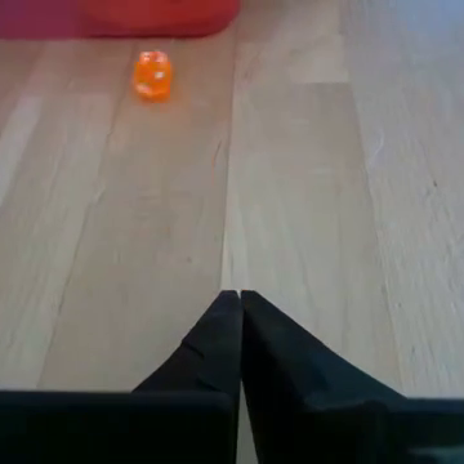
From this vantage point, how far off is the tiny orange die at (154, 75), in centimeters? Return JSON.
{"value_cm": 17.6}
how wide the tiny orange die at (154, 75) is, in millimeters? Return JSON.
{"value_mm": 17}
